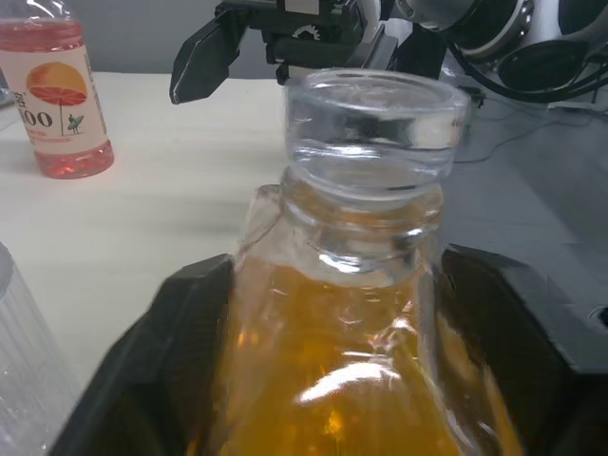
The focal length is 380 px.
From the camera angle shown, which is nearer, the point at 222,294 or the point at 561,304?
the point at 561,304

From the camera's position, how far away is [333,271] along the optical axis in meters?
0.091

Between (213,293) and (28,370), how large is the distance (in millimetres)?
76

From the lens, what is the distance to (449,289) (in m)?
0.089

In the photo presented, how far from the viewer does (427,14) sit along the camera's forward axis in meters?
0.252

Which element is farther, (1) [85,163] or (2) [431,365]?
(1) [85,163]

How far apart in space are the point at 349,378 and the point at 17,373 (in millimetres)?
98

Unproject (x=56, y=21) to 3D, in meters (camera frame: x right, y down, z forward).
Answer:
(-0.185, -0.154, 0.275)

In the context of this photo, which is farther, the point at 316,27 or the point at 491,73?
the point at 491,73

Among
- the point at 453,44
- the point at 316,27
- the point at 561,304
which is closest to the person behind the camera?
the point at 561,304

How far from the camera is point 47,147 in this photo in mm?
309

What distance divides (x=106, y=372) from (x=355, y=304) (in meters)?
0.051

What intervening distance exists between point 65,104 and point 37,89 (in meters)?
0.020

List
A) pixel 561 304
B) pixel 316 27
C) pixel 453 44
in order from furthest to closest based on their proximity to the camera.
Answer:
pixel 453 44, pixel 316 27, pixel 561 304

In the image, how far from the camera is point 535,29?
0.842 feet

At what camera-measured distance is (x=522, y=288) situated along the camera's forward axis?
0.222 ft

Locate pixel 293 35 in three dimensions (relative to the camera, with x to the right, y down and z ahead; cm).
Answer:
(-0.6, -10.7, 20.7)

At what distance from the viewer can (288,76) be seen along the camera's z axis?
0.737 feet

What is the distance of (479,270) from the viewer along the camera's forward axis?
0.257 ft

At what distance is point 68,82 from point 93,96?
0.97 inches

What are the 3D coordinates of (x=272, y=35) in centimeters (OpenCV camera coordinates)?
(-1.8, -10.9, 21.2)

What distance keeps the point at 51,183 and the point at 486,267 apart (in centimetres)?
35.4

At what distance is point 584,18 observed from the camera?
248mm
